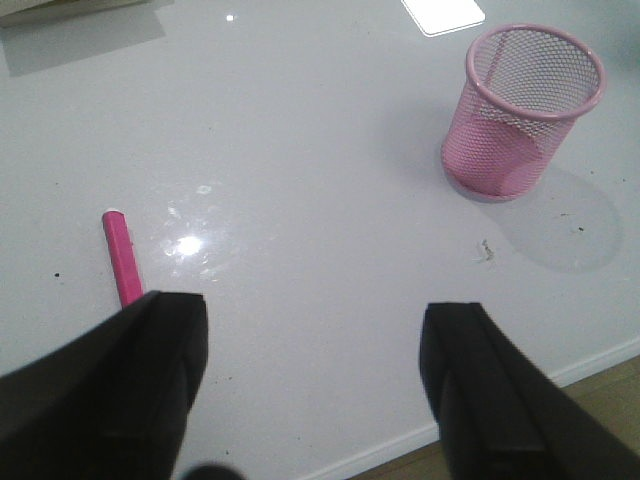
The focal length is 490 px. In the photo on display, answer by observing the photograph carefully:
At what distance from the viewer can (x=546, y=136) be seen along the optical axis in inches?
12.44

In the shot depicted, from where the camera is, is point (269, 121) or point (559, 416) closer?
point (559, 416)

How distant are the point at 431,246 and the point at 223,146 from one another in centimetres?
19.2

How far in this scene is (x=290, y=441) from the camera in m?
0.300

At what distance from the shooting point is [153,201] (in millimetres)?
390

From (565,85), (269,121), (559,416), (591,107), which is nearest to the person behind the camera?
(559,416)

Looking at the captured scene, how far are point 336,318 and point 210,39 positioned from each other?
31.1 centimetres

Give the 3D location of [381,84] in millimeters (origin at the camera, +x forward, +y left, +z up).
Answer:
(453, -56, 123)

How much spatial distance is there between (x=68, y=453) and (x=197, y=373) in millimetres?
35

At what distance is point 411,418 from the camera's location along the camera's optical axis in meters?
0.306

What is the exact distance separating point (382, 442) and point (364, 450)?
12mm

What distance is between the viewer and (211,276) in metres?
0.356

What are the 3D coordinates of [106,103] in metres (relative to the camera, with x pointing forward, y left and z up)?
(0.444, 0.193, 0.103)

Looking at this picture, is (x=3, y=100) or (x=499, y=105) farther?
(x=3, y=100)

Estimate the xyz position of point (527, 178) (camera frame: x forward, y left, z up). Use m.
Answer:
(0.366, -0.153, 0.029)

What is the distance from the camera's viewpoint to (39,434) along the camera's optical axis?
65 millimetres

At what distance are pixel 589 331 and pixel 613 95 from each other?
229 millimetres

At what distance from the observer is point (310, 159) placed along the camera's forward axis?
410mm

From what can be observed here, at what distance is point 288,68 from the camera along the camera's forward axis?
1.526 ft

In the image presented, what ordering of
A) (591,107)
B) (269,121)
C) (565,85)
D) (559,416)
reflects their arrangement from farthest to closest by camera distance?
(269,121)
(565,85)
(591,107)
(559,416)

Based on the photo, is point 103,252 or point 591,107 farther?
point 103,252

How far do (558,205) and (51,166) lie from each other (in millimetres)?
409

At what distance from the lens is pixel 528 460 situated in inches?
2.79
